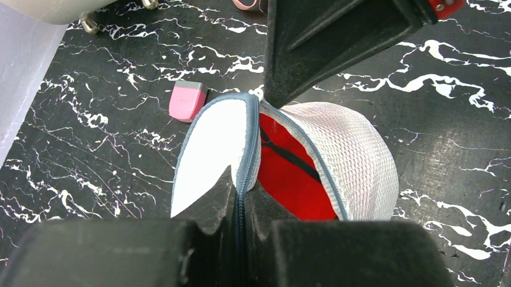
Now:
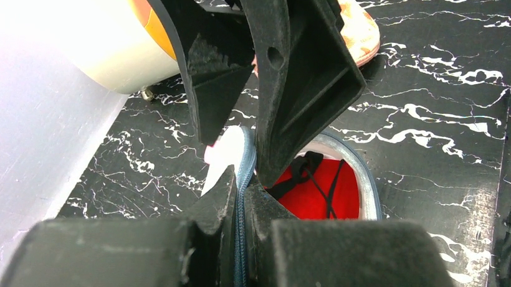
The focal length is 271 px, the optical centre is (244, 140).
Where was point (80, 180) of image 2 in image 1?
[18, 138]
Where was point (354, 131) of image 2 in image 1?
[359, 76]
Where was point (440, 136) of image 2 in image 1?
[467, 83]
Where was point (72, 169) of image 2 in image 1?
[5, 124]
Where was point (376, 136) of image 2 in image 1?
[386, 82]
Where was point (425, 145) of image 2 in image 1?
[447, 95]
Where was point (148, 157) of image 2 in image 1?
[100, 108]
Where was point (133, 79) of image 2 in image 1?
[67, 2]
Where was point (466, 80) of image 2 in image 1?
[508, 7]
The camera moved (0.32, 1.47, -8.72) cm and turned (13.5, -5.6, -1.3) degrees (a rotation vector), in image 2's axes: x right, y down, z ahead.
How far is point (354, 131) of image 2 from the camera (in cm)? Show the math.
In image 1: (359, 76)
Lens distortion: small
Without the rotation = (359, 76) rotated by (-13.5, 5.6, 1.3) degrees = (389, 143)
Shift in x = 389 - 354 = 35 px
Pixels from centre = 389 - 244 = 145 px
Depth = (focal length * move right - pixels from centre * move ahead) / shift = (271 * 0.32 - 145 * (-8.72)) / 35 = (86.72 - (-1264.4)) / 35 = 1351.12 / 35 = 38.6 cm
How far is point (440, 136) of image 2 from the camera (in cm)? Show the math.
In image 1: (467, 83)
Lens distortion: small
Without the rotation = (467, 83) rotated by (-13.5, 5.6, 1.3) degrees = (511, 151)
Shift in x = 511 - 440 = 71 px
Pixels from centre = 511 - 244 = 267 px
Depth = (focal length * move right - pixels from centre * move ahead) / shift = (271 * 0.32 - 267 * (-8.72)) / 71 = (86.72 - (-2328.24)) / 71 = 2414.96 / 71 = 34.0 cm
